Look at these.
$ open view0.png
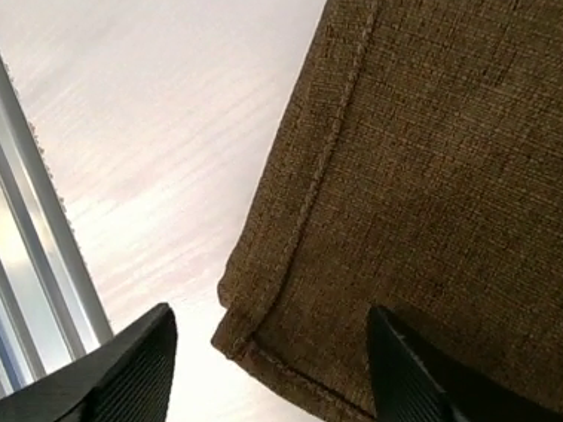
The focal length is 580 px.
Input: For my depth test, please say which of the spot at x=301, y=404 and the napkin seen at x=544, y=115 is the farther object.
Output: the spot at x=301, y=404
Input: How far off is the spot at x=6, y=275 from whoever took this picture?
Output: 24.7 cm
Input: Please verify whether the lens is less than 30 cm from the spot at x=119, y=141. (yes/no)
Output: yes
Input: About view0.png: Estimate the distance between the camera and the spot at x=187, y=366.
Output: 19.9 cm
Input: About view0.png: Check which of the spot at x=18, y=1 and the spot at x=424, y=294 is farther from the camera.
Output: the spot at x=18, y=1
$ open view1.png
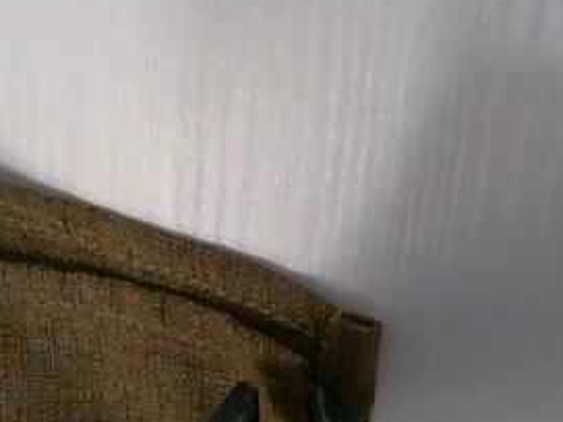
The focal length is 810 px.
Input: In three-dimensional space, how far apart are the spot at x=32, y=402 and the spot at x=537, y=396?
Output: 10.7 cm
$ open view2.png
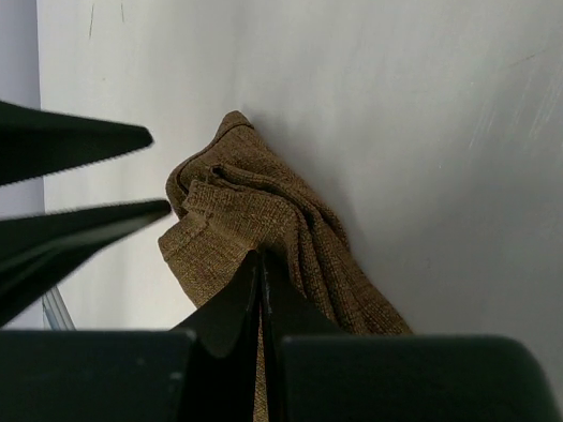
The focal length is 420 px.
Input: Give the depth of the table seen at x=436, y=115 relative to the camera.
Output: 10.4 cm
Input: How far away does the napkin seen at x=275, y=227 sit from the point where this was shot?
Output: 13.0 cm
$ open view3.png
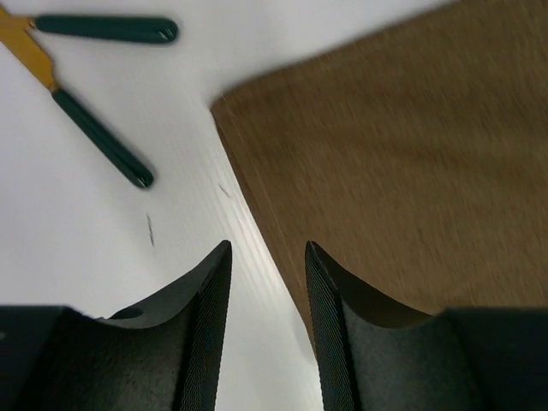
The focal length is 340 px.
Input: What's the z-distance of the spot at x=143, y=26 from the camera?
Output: 19.0 cm
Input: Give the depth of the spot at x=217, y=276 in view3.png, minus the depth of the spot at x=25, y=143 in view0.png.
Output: -12.0 cm
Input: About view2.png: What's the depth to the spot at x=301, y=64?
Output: 13.8 cm
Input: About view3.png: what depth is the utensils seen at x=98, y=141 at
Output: 21.5 cm
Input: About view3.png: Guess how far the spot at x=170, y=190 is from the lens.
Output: 23.3 cm
